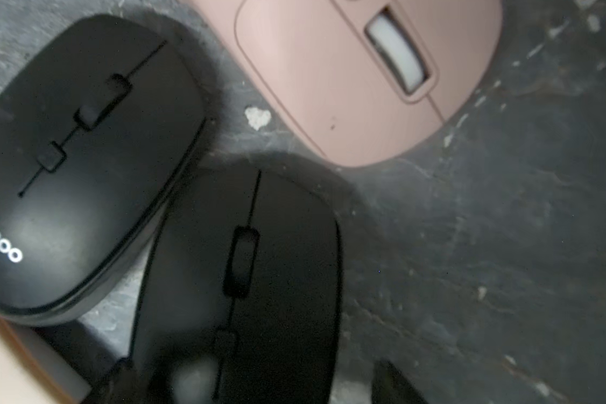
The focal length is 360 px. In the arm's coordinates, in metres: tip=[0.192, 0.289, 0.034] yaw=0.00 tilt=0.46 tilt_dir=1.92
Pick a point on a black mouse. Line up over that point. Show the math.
Black mouse: at (241, 323)
Where the gripper would land: (260, 376)
Error right in the picture ≈ -0.005 m
Error up in the picture ≈ 0.012 m
Picture right, in the arm's axes = (cos(yaw), sin(yaw)) = (cos(0.00), sin(0.00)) = (1.000, 0.000)
Picture up, in the arm's axes = (-sin(yaw), cos(yaw)) = (0.000, 1.000)
Move = error right · picture right + error up · picture up = -0.005 · (1.000, 0.000) + 0.012 · (0.000, 1.000) = (-0.005, 0.012) m
Target = tip + move = (0.192, 0.289) + (-0.005, 0.012) = (0.187, 0.301) m
Length of the move = √((-0.005)² + 0.012²) = 0.013 m
Lined up already (within 0.02 m)? 0.013 < 0.02, so yes
